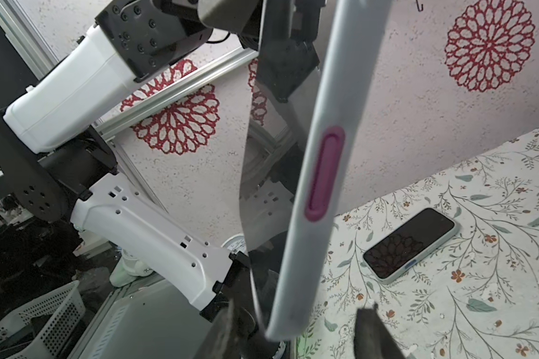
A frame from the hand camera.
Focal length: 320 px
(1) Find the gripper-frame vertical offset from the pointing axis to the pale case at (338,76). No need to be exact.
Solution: Up: 7 cm
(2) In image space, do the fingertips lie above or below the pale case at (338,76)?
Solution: Below
